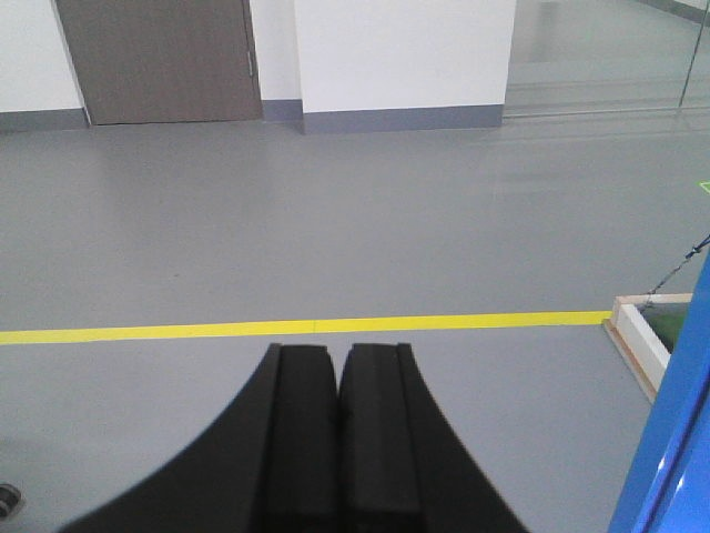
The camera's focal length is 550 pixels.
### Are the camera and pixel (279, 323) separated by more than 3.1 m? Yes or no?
no

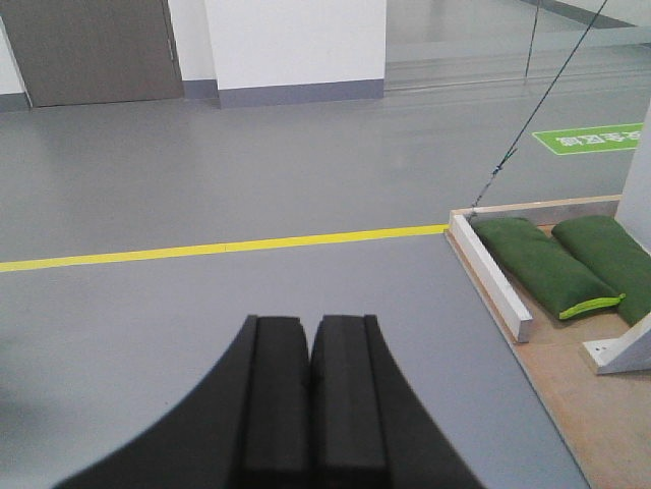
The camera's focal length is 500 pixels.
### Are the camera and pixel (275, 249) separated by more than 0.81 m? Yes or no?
yes

